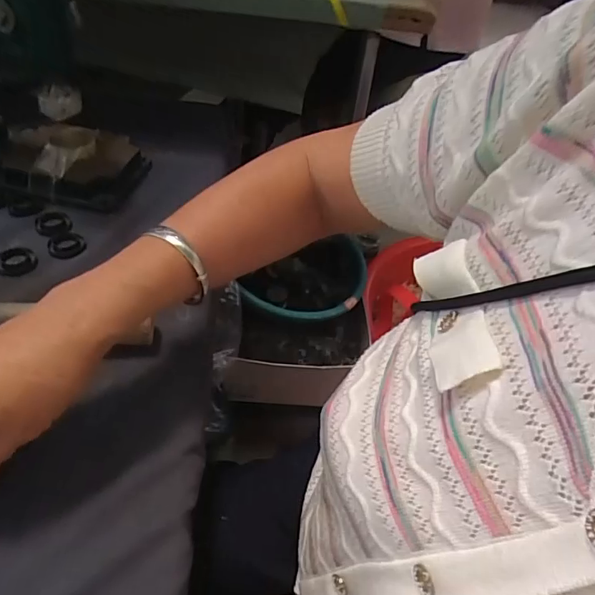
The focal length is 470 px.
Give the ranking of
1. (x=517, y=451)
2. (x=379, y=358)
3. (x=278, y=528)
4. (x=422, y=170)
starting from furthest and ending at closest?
(x=278, y=528) > (x=379, y=358) > (x=422, y=170) > (x=517, y=451)

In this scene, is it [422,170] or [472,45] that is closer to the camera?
[422,170]

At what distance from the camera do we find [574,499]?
0.485 feet

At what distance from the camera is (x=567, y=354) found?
0.160 m

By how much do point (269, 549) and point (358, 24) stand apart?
1.842 feet

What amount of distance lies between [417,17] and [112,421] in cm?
53.9

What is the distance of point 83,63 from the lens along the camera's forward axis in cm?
66.9

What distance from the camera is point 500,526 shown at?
0.563ft

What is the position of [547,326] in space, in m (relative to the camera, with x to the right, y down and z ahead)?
(0.089, 0.010, 0.170)

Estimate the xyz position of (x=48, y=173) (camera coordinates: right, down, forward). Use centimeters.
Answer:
(-25.9, -12.8, 47.3)

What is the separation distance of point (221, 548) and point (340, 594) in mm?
118

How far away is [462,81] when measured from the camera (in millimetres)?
239

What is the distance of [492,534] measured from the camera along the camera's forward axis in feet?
0.572

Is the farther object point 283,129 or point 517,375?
point 283,129

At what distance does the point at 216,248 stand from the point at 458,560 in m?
0.212

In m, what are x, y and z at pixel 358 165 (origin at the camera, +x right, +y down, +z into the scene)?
(0.038, -0.083, 0.293)

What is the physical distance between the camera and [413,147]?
0.842 ft

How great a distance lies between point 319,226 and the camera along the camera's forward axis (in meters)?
0.361

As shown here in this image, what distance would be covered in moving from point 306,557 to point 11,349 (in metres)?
0.238

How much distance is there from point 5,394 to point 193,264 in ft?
0.408

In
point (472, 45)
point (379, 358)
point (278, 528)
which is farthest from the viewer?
point (472, 45)

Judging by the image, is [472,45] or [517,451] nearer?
[517,451]

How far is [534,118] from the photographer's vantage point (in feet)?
0.649
